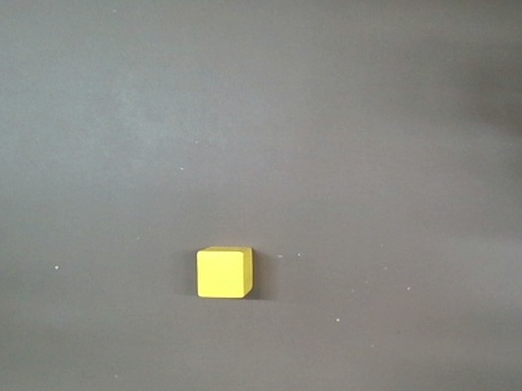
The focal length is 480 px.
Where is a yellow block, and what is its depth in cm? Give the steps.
Location: (223, 267)
Endpoints: (224, 247), (224, 296)
Size in the image = 296 - 247 = 49 px
True size ~ 5.3 cm
Depth = focal length * true size / size in the image = 480 * 5.3 / 49 = 51.9 cm
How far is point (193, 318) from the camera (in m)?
0.57
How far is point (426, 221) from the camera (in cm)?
54.4
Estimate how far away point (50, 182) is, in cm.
55.7
